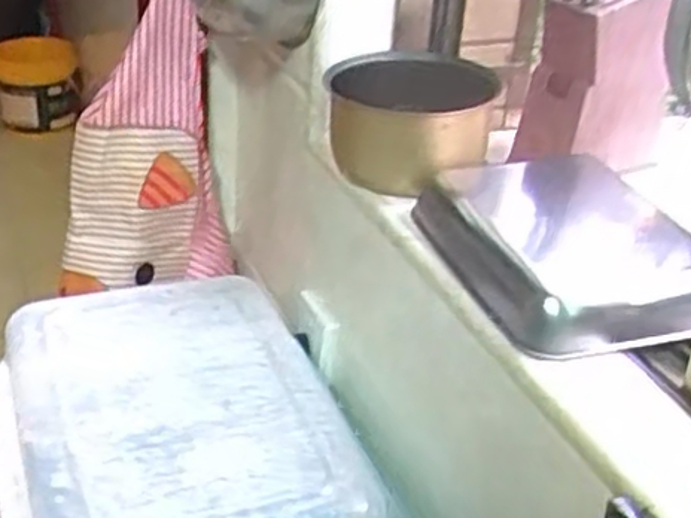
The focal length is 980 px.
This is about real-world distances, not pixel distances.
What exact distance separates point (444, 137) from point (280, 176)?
1.087ft

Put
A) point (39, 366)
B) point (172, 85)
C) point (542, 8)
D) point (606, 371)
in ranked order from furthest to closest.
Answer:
point (172, 85) → point (542, 8) → point (39, 366) → point (606, 371)

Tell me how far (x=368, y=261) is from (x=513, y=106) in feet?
0.83

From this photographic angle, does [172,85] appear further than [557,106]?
Yes

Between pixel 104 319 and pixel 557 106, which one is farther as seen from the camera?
pixel 557 106

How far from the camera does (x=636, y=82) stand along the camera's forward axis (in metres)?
1.04

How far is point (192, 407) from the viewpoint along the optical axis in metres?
0.84

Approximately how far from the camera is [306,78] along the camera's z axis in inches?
41.73

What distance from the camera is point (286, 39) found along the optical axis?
3.406 ft

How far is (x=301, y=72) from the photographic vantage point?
106.2 centimetres

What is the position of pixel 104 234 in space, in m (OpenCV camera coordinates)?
(-0.302, -0.031, 1.225)

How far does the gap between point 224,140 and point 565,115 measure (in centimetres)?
44.8

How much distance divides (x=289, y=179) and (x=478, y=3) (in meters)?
0.31

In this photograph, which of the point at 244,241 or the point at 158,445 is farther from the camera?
the point at 244,241

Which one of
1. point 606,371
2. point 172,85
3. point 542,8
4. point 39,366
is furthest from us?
point 172,85

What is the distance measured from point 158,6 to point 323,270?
37.9 centimetres

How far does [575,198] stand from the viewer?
931 millimetres

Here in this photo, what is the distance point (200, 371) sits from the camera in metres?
0.89

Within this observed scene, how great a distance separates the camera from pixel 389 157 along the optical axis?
0.99 metres

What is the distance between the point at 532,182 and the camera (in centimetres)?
95.4

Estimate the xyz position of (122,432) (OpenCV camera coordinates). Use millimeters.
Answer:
(-183, 143, 803)

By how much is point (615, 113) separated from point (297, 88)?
0.35 meters

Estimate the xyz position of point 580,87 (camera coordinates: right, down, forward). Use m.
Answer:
(0.236, -0.173, 1.003)
